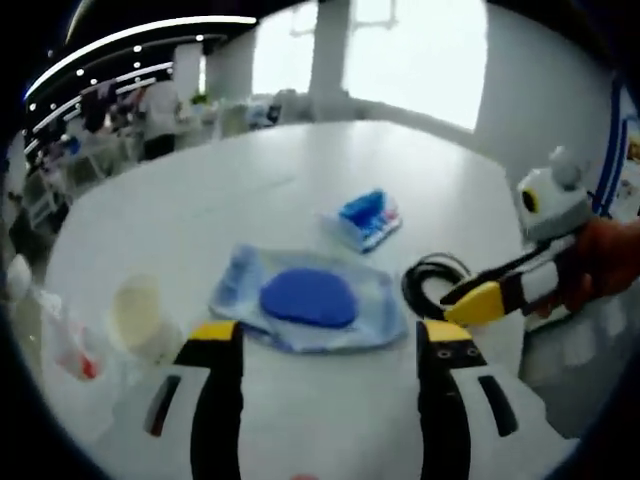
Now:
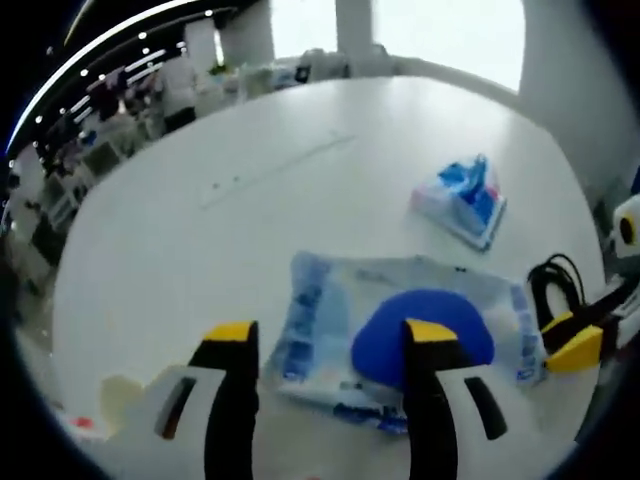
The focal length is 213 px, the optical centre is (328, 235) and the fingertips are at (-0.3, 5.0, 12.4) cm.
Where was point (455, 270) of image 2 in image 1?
[334, 260]
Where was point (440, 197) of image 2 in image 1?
[335, 219]
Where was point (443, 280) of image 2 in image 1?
[325, 265]
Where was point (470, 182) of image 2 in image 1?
[359, 208]
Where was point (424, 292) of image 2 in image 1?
[308, 270]
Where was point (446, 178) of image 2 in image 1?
[345, 206]
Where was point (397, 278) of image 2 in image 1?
[295, 262]
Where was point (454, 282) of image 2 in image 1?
[333, 267]
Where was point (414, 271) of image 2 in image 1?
[305, 259]
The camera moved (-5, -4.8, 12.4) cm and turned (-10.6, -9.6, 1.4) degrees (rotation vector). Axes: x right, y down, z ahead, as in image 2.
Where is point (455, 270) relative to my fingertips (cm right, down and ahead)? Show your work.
Same point in image 1: (334, 260)
Lens distortion: too large to triangulate
Estimated depth ≈ 15.3 cm
Right of the camera ≈ 10.6 cm
Down from the camera ≈ 2.9 cm
From the fingertips = (right, down, depth) − fingertips = (10.6, 2.9, 15.3) − (-0.3, 5.0, 12.4) = (10.9, -2.1, 2.9) cm
Is that point where the fingertips would close? no
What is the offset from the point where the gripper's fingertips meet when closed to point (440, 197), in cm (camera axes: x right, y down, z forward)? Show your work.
Same point in image 1: (335, 219)
Lens distortion: too large to triangulate
Estimated depth ≈ 18.8 cm
Right of the camera ≈ 11.1 cm
Down from the camera ≈ -3.7 cm
From the fingertips = (right, down, depth) − fingertips = (11.1, -3.7, 18.8) − (-0.3, 5.0, 12.4) = (11.4, -8.7, 6.4) cm
Is that point where the fingertips would close? no
